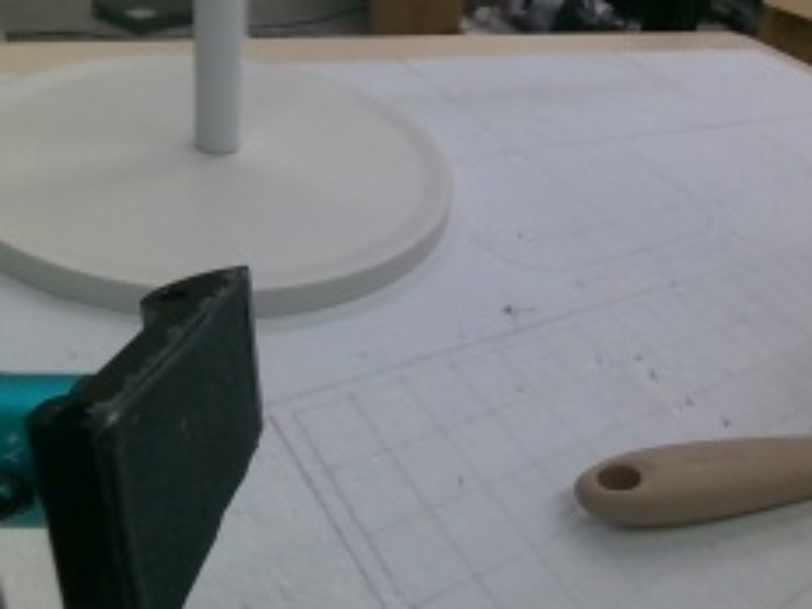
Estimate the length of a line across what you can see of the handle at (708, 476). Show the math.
True size ≈ 2.2 cm
Edges: (705, 441), (713, 518)
Apparent size = √((713 − 705)² + (518 − 441)²) = 77 px
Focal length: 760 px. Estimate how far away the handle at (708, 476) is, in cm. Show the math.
Depth = focal length × true size ÷ apparent size = 760 × 2.2 ÷ 77 = 21.7 cm
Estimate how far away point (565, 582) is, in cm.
20.4
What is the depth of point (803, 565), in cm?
22.4
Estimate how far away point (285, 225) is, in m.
0.297
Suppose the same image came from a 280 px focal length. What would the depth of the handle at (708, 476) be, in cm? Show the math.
Depth = focal length × true size ÷ apparent size = 280 × 2.2 ÷ 77 = 8.0 cm
